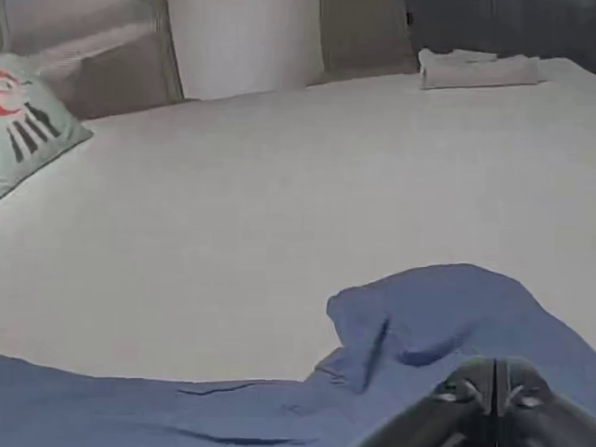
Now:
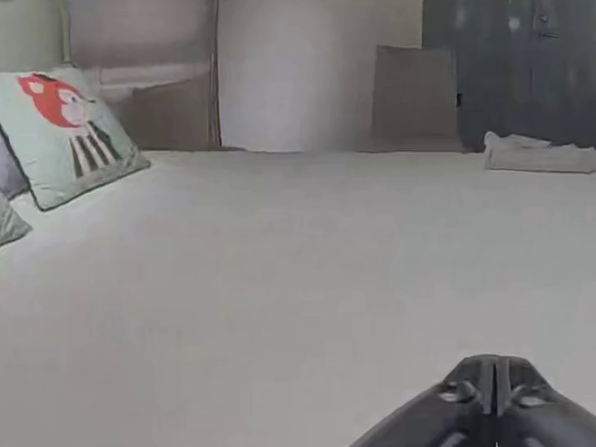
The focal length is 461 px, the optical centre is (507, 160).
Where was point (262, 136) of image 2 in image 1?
[218, 82]
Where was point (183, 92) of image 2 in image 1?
[136, 51]
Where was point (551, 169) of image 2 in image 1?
[494, 84]
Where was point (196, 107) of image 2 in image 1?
[150, 64]
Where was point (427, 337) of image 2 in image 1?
[309, 290]
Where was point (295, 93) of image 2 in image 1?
[250, 34]
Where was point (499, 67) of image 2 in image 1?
out of view
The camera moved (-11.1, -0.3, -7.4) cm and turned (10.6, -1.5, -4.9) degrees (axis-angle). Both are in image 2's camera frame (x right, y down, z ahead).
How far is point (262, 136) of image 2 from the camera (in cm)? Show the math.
Match in image 1: (218, 82)
Lens distortion: too large to triangulate
Depth: about 272.1 cm
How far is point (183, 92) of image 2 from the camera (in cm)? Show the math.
Match in image 1: (136, 51)
Lens distortion: too large to triangulate
Depth: about 215.7 cm
